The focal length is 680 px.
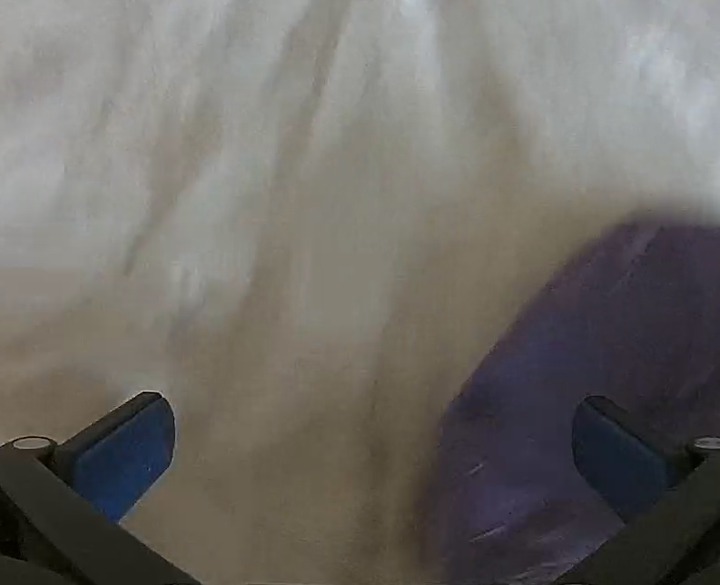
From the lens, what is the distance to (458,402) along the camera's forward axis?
0.569 ft

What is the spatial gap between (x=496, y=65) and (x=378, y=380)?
161 mm

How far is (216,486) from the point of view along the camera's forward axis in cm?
14.7

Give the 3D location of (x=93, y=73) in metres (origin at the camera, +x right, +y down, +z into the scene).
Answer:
(-0.094, -0.076, 0.216)

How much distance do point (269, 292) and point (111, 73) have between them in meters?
0.106

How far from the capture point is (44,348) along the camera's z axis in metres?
0.155

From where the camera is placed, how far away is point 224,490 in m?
0.147

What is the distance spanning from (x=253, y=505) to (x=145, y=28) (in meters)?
0.182

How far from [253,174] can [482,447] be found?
4.11 inches

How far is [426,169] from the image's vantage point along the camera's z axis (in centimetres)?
22.2

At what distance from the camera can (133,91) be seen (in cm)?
21.4

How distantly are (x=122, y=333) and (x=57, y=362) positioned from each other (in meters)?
0.018

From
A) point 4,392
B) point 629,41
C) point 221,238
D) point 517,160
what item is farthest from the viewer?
point 629,41

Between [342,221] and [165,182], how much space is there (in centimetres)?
5.4

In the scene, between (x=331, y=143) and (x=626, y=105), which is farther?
(x=626, y=105)

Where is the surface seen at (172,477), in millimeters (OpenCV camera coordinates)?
(-42, 42, 146)

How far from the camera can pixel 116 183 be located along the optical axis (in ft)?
0.623

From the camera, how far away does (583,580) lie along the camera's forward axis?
0.217 ft

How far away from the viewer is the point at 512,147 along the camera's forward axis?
0.238m

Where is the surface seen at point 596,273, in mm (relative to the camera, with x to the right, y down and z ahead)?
(76, -5, 211)

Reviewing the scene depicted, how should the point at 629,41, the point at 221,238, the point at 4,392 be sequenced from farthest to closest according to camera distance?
the point at 629,41 > the point at 221,238 > the point at 4,392

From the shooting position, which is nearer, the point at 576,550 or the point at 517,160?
the point at 576,550
